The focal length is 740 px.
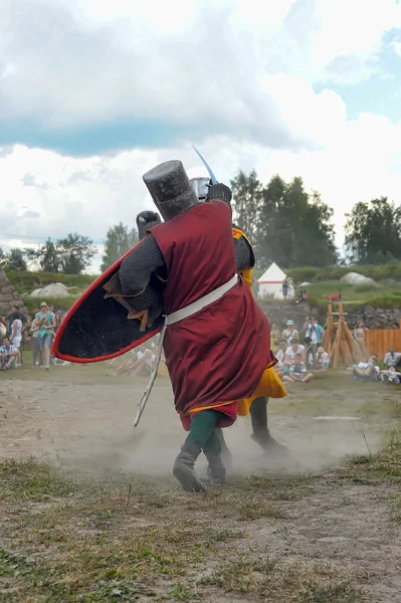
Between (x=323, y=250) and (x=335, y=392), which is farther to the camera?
(x=323, y=250)

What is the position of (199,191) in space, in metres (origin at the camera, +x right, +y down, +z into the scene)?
(-0.01, -0.73, 4.93)

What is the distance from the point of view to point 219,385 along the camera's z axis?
4.48 m

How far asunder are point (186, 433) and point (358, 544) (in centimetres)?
388

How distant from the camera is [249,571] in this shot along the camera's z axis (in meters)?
2.69

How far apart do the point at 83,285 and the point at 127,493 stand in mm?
30954

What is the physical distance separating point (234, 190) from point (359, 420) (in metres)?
59.4

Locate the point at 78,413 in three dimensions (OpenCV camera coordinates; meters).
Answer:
(-1.30, 1.20, 7.93)

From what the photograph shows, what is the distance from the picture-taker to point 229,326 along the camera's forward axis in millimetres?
4531

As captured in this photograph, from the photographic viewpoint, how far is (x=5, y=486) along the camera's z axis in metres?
4.32

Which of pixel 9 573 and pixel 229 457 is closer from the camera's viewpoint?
pixel 9 573

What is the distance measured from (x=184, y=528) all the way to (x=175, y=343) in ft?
4.70

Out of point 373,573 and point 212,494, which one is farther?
point 212,494

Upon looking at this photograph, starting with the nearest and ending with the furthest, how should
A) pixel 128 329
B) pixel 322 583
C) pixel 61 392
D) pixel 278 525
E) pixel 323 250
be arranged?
1. pixel 322 583
2. pixel 278 525
3. pixel 128 329
4. pixel 61 392
5. pixel 323 250

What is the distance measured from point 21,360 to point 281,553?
13073mm

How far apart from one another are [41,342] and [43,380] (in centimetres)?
329

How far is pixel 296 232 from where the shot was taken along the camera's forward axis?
2495 inches

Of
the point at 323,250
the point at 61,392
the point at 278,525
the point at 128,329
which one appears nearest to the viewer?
the point at 278,525

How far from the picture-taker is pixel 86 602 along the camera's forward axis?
240cm

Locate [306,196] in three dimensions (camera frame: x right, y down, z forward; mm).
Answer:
(9386, -9341, 66000)

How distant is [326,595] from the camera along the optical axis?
2.41 meters

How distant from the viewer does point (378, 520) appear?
353 cm

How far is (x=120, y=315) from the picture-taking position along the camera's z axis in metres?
4.89
